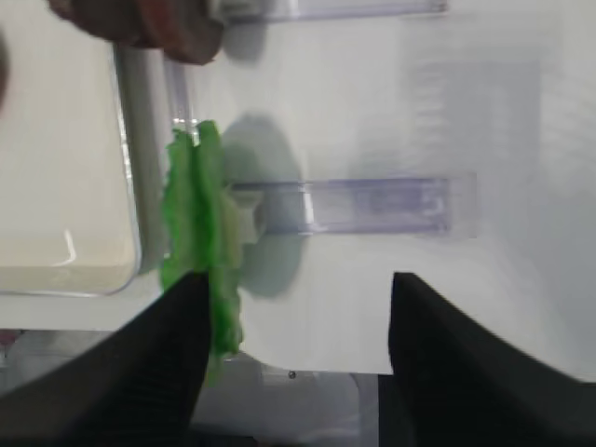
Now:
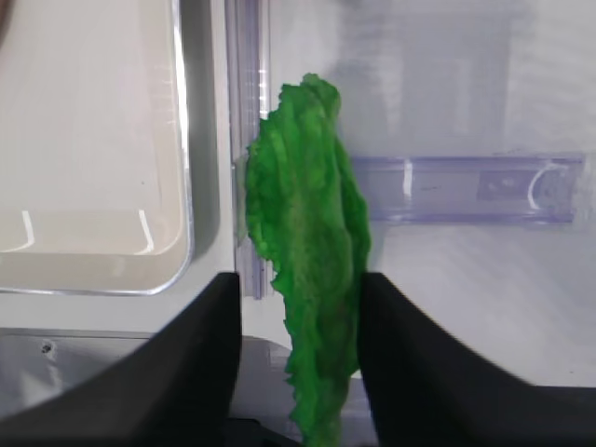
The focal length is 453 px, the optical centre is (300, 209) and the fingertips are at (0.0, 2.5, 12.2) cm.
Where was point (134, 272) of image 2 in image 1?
[78, 280]
